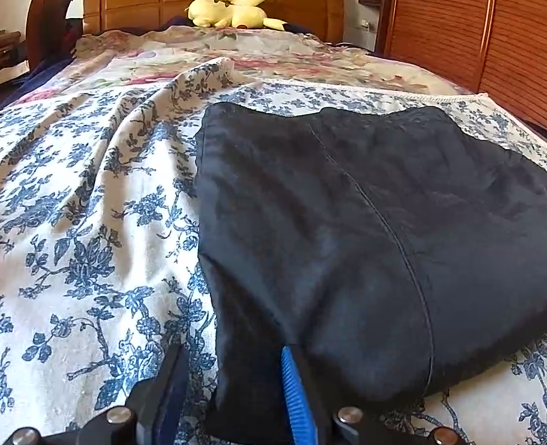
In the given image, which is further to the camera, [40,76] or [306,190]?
[40,76]

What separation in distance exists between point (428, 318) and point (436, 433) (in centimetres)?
6.4

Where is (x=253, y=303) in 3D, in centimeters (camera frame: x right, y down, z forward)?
(-0.8, 3.3, 12.8)

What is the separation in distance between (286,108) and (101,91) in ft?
1.187

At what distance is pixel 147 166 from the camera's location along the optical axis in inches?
11.19

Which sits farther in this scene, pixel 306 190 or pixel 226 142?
pixel 226 142

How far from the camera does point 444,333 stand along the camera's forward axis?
0.381 feet

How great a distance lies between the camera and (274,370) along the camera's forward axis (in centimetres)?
10.8

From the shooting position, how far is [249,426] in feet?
0.314

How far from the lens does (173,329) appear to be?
140 millimetres

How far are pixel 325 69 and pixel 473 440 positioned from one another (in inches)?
39.54

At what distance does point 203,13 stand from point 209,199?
5.096 ft

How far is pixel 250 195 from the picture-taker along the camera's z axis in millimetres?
181

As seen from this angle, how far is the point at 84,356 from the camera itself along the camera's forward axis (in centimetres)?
12.0

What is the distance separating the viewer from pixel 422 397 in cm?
11.3

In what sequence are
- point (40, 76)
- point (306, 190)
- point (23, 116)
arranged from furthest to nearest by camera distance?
point (40, 76), point (23, 116), point (306, 190)

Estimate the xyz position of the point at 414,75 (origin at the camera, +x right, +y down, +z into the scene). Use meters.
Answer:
(0.465, -0.490, 0.920)

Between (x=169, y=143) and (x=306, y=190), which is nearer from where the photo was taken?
(x=306, y=190)

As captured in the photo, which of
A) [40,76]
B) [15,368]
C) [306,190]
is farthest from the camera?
[40,76]

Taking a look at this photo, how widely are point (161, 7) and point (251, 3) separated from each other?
0.464 meters

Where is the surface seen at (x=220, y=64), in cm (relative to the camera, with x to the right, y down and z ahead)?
(-9.0, -30.0, 55.7)

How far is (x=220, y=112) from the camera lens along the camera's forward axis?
29.7 cm

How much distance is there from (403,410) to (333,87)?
682 mm
